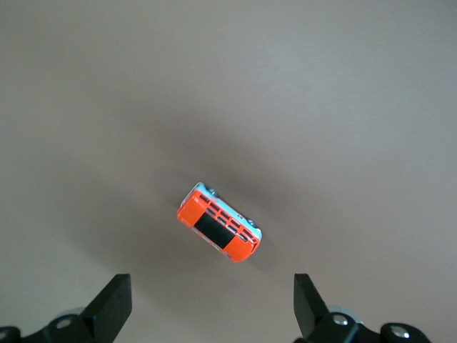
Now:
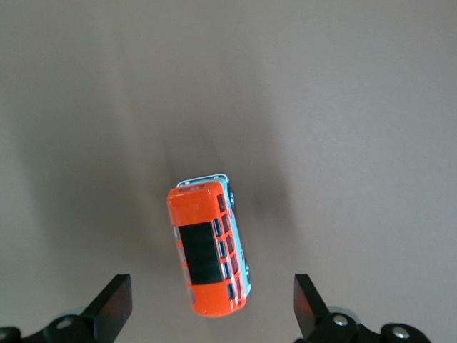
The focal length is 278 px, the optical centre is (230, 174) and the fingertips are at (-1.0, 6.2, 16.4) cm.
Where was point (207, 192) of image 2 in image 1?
[194, 198]
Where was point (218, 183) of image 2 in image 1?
[195, 190]
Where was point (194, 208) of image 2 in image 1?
[193, 210]
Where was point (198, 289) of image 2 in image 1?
[227, 249]
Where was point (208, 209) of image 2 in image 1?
[199, 206]
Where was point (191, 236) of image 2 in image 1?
[202, 224]
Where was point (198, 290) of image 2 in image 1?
[228, 249]
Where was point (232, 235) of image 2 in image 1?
[224, 210]
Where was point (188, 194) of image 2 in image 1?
[186, 206]
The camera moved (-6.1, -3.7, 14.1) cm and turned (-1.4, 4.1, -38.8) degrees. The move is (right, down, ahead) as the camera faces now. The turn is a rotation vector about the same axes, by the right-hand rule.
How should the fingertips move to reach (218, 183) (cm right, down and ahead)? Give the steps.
Same point in image 1: (195, 190)
Lens distortion: small
Corrected for the turn = (195, 190) rotated by (1.4, -4.1, 38.8) degrees = (176, 152)
Shift in x = 176 - 218 = -42 px
Pixels from centre = 176 - 230 = -54 px
Depth = (focal length * move right - pixels from centre * move ahead) / shift = (278 * (-6.1) - (-54) * 14.1) / (-42) = (-1695.8 - (-761.4)) / (-42) = -934.4 / (-42) = 22.2 cm
Right of the camera = (x - centre x) * depth / focal length = (218 - 230) * 22.2 / 278 = -1.0 cm
Down from the camera = (y - centre y) * depth / focal length = (183 - 174) * 22.2 / 278 = 0.7 cm
Offset = (right, down, depth) - fingertips = (-1.0, 0.7, 22.2) - (-1.0, 6.2, 16.4) = (0.0, -5.5, 5.8) cm
Between the fingers? no
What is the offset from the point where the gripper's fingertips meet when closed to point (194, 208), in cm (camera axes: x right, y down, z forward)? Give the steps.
Same point in image 1: (193, 210)
Lens distortion: small
Corrected for the turn = (193, 210) rotated by (1.4, -4.1, 38.8) degrees = (162, 166)
Shift in y = 166 - 208 = -42 px
Pixels from centre = 166 - 174 = -8 px
Depth = (focal length * move down - pixels from centre * move ahead) / shift = (278 * (-3.7) - (-8) * 14.1) / (-42) = (-1028.6 - (-112.8)) / (-42) = -915.8 / (-42) = 21.8 cm
Right of the camera = (x - centre x) * depth / focal length = (194 - 230) * 21.8 / 278 = -2.8 cm
Down from the camera = (y - centre y) * depth / focal length = (208 - 174) * 21.8 / 278 = 2.7 cm
Offset = (right, down, depth) - fingertips = (-2.8, 2.7, 21.8) - (-1.0, 6.2, 16.4) = (-1.8, -3.5, 5.4) cm
Between the fingers? no
